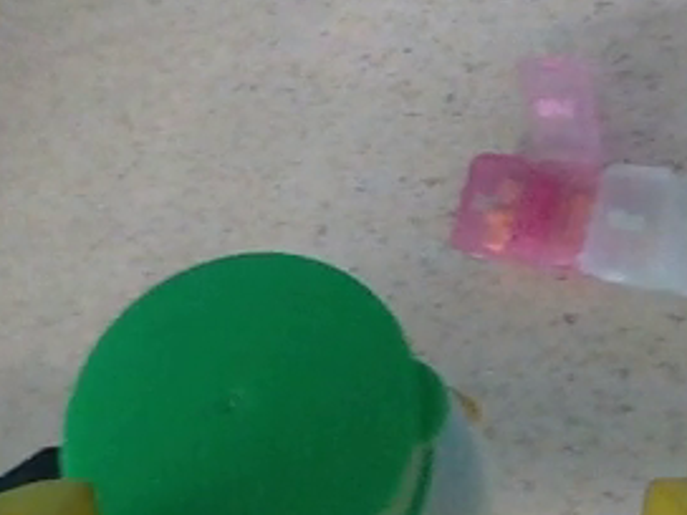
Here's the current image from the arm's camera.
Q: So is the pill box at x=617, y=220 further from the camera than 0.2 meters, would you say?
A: yes
